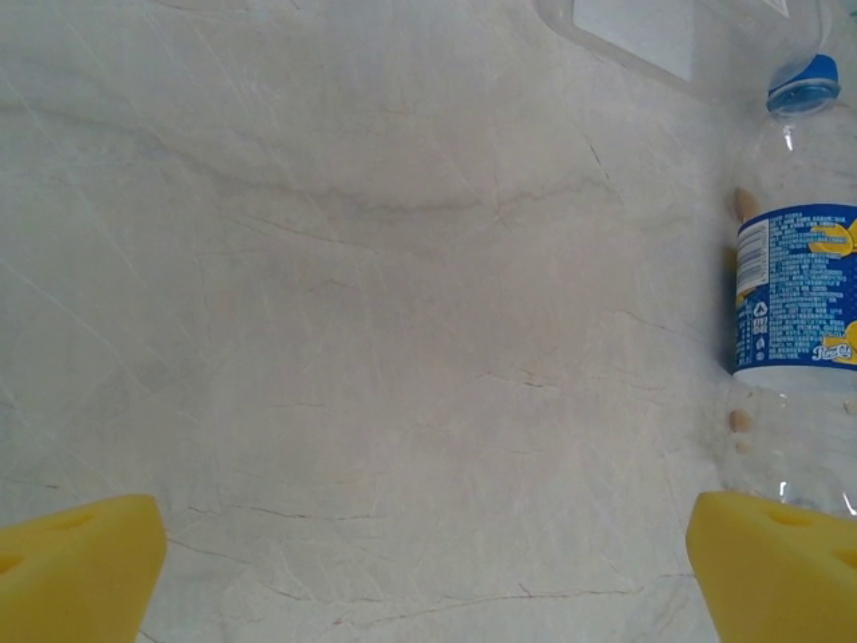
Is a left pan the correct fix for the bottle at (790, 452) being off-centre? no
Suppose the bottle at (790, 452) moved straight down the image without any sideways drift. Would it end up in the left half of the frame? no
